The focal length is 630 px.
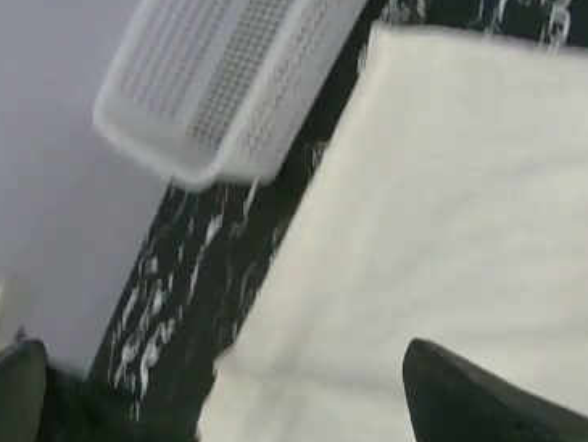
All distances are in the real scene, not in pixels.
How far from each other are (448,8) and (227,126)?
0.263 meters

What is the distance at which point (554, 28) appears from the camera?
1.660 ft

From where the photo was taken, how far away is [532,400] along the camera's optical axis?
106mm

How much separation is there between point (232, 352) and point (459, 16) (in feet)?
1.194

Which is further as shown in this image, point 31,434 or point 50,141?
point 50,141

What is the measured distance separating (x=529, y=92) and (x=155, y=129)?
43.1cm

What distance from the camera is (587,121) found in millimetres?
466

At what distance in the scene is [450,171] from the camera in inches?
20.58

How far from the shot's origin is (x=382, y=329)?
516 mm

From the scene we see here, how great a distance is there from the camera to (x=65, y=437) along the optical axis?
36.5cm

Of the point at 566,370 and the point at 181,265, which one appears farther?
the point at 181,265

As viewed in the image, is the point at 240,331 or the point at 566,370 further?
the point at 240,331

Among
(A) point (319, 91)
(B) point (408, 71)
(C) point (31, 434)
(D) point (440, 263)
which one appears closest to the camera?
(C) point (31, 434)

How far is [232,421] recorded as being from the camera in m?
0.586

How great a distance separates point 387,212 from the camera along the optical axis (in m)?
0.548

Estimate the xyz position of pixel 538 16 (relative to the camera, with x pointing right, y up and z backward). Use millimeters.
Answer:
(186, 155, -517)

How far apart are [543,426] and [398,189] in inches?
18.13

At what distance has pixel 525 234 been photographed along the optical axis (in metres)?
0.467

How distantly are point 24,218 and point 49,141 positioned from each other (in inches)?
3.73

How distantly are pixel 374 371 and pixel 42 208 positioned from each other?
444mm

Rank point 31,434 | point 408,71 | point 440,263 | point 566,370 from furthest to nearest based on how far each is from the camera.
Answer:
point 408,71 → point 440,263 → point 566,370 → point 31,434

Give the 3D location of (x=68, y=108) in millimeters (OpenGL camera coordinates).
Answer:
(-260, 129, -716)

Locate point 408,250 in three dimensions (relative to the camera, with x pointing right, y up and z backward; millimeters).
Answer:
(91, -25, -523)
